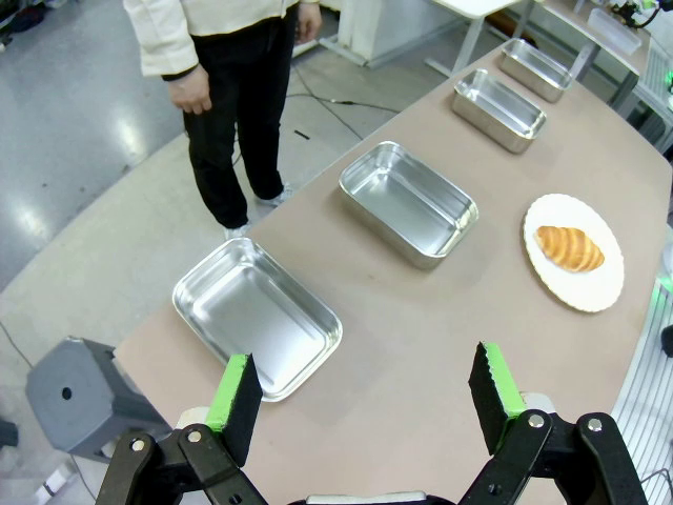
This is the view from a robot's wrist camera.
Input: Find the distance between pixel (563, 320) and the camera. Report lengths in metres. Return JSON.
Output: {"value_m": 0.525}
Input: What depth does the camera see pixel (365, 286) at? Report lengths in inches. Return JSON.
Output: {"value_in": 20.2}
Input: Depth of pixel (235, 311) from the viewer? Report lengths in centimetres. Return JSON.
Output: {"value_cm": 47.7}
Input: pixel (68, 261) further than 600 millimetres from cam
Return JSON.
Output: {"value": true}
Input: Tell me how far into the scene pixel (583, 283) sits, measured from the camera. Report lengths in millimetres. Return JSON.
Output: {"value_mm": 551}
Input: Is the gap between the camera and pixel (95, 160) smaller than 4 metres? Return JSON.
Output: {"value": true}
